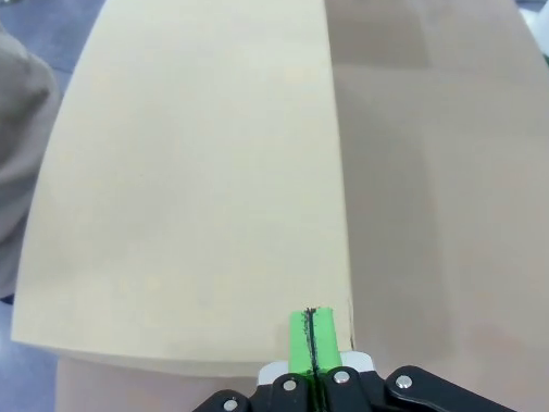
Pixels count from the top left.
> The spot at pixel (99,350) to the spot at pixel (312,0), how far (millimeters)? Just the number.
327
> The spot at pixel (88,406) to the spot at pixel (460,401), how far (millimeters)? Just the number.
332
> The spot at pixel (388,332) to the spot at pixel (29,317), how far (millimeters)? Just the number.
282
> From the viewpoint of this shot, is the spot at pixel (214,102) under 100 mm away? Yes or no?
no
> Which has the larger depth value, the spot at pixel (460,401) or the spot at pixel (29,317)?
spot at pixel (29,317)
> So how much further back is the spot at pixel (388,332) than the spot at pixel (99,350), then (millimeters)? Just the number.
117
